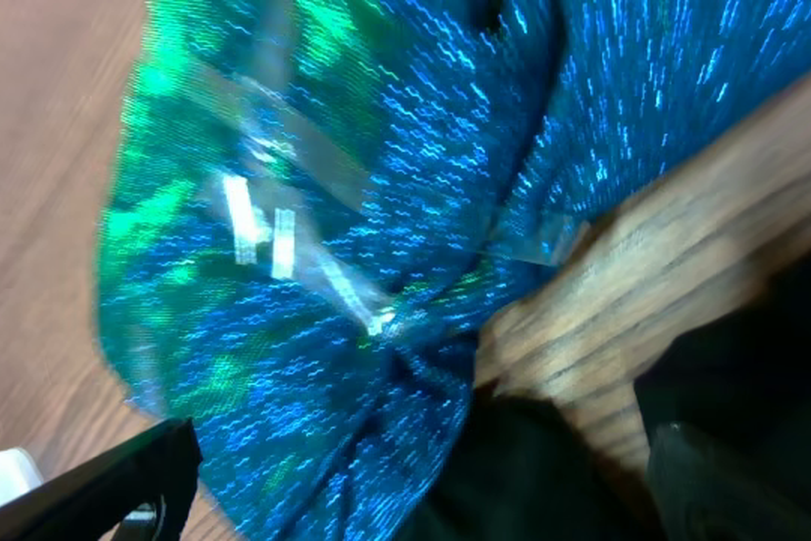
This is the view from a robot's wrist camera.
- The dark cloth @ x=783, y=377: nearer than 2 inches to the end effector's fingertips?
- No.
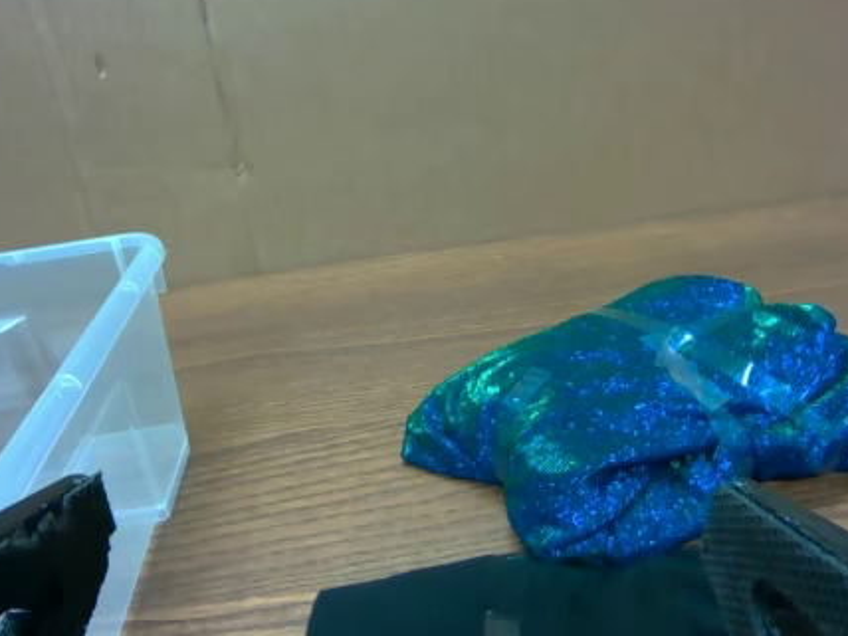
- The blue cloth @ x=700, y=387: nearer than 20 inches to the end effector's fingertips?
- Yes.
